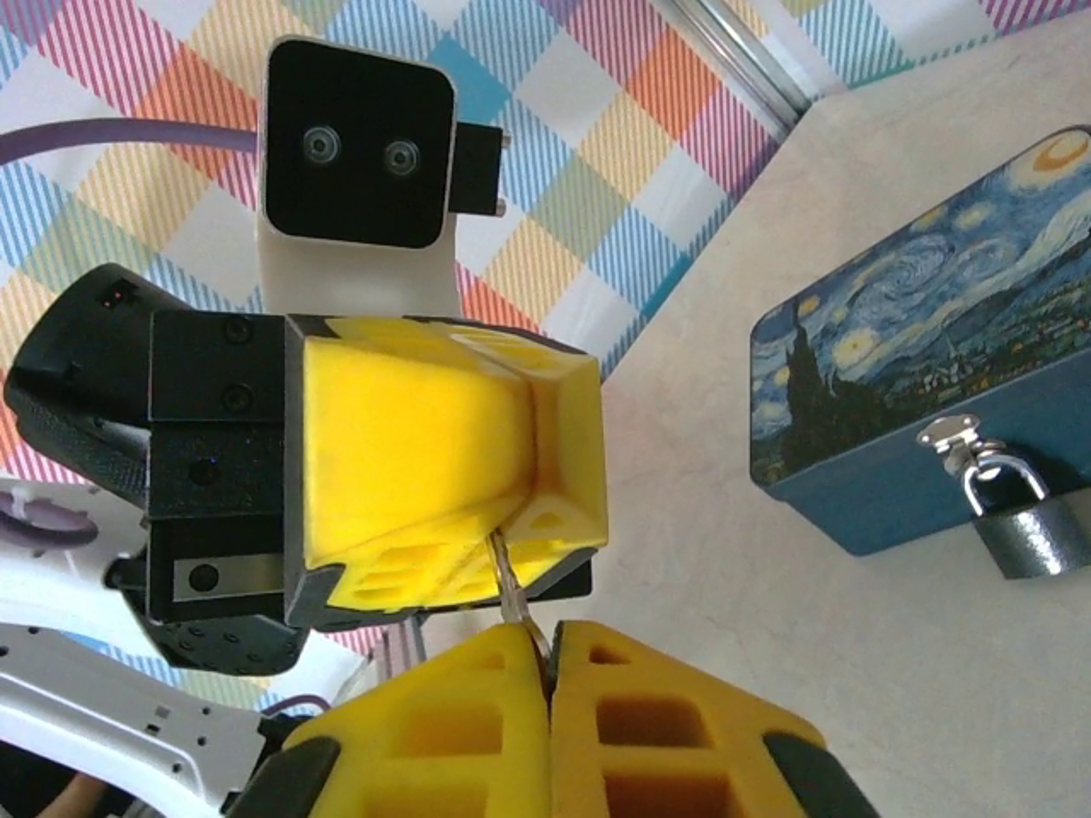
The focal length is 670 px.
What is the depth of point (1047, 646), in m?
0.25
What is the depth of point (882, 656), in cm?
29.5
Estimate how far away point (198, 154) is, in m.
0.64
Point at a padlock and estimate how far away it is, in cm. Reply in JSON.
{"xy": [1040, 537], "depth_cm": 25.2}
